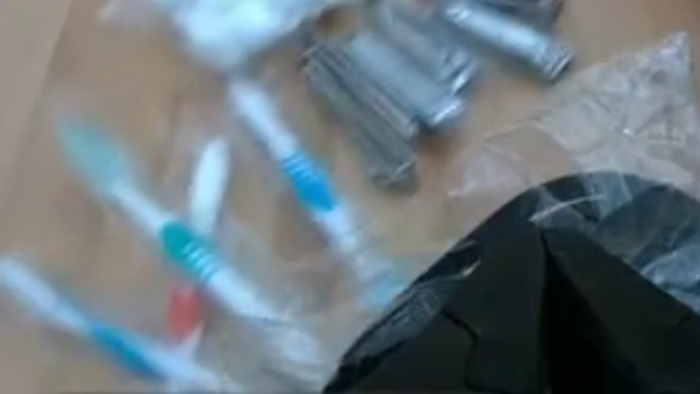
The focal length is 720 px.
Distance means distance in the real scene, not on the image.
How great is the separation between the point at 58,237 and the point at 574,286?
26.9 cm

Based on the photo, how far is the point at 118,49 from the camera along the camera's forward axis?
0.367 meters

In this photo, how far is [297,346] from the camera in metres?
0.265

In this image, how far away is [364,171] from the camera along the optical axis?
303 millimetres

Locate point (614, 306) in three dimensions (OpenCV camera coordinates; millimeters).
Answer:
(28, 12, 74)

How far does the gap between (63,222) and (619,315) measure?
282 mm

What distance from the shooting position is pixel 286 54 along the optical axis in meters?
0.347

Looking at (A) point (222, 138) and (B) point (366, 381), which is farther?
(A) point (222, 138)

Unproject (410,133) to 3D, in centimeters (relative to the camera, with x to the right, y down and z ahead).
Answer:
(2.6, -2.7, 30.1)

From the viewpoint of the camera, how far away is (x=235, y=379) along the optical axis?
0.866ft

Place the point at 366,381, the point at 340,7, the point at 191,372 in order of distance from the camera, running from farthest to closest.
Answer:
the point at 340,7
the point at 191,372
the point at 366,381

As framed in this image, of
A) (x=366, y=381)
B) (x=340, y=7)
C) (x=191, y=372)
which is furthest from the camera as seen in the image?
(x=340, y=7)

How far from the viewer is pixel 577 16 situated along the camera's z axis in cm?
33.1

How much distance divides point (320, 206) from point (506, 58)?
11.1 centimetres

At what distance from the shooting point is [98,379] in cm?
27.3

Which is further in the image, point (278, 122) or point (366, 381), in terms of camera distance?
point (278, 122)

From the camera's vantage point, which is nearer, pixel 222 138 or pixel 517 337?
pixel 517 337

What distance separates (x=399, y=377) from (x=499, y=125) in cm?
25.3

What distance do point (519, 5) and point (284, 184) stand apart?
0.458 feet

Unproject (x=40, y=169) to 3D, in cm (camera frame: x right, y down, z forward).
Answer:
(-13.1, -1.3, 33.3)

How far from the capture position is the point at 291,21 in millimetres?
345

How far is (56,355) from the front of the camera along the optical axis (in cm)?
28.2

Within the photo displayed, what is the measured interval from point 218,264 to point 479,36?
0.153m
